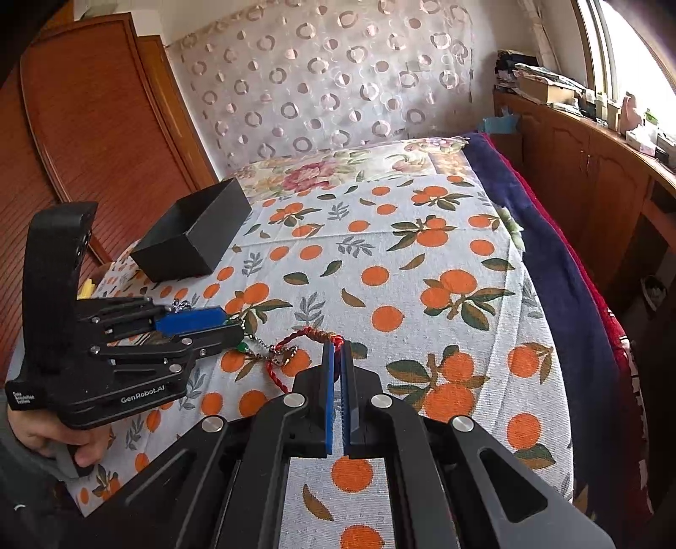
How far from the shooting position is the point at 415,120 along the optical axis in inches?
64.78

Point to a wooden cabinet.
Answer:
(592, 169)

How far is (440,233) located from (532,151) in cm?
161.9

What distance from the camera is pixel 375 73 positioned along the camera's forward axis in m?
1.422

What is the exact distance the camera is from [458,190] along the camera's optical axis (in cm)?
25.6

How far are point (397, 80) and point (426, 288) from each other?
2.001 m

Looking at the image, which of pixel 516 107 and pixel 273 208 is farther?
pixel 516 107

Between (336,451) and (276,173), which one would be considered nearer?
(336,451)

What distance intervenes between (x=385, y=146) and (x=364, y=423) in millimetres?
1327

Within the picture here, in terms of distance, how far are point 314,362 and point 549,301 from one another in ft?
1.769

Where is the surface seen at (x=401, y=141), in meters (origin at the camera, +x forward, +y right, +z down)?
(1.154, 0.330, -0.730)

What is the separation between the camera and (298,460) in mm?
119

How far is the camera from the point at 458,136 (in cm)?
109.3

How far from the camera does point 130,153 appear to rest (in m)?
0.806

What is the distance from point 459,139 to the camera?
3.444 ft

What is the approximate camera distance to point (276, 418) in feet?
0.232

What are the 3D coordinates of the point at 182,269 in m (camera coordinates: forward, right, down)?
(0.263, -0.178, -0.018)
